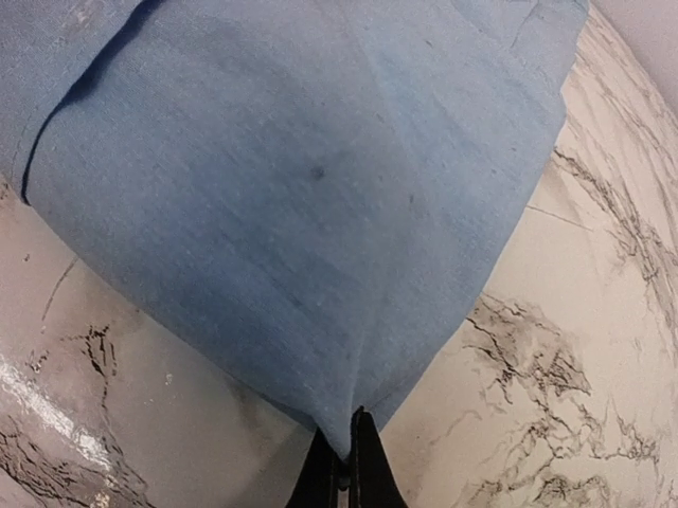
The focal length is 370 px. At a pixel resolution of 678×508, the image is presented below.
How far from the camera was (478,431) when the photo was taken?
0.374 ft

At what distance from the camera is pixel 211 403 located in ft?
0.292

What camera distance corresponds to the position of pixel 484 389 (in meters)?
0.119

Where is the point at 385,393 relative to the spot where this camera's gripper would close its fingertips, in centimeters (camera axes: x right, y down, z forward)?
(1.5, -0.9, 1.1)

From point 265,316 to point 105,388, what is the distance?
49 millimetres

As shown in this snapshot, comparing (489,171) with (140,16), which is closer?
(140,16)

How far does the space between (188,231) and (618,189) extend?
25.6cm

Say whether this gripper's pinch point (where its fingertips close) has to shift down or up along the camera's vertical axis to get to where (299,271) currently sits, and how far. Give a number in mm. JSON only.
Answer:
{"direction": "up", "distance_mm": 46}

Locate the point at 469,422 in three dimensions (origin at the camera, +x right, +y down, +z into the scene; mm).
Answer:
(49, 61, 114)

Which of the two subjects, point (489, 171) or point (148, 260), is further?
point (489, 171)

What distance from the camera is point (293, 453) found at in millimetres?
93

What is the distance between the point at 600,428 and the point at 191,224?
0.683ft

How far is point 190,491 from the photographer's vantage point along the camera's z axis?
80 mm

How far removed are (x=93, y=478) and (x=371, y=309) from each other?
0.311 ft

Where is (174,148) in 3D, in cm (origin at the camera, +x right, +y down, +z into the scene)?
(-4.2, -2.7, 8.9)

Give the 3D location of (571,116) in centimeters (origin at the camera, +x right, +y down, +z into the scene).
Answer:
(15.5, -8.6, 18.8)

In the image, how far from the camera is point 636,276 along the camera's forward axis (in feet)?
0.586

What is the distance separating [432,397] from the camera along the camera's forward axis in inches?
4.38

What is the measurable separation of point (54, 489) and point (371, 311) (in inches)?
4.27

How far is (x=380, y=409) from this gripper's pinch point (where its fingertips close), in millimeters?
18

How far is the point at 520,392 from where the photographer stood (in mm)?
124

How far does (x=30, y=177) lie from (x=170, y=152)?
1.62 inches

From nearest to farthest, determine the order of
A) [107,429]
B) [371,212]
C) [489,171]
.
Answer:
[107,429], [371,212], [489,171]

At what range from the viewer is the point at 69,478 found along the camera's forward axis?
6.9 centimetres

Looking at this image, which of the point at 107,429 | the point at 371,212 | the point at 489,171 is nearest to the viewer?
the point at 107,429

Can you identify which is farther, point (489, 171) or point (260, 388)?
point (489, 171)

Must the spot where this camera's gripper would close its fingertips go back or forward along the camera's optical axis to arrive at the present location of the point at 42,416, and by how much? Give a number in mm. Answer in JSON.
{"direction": "back", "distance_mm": 22}
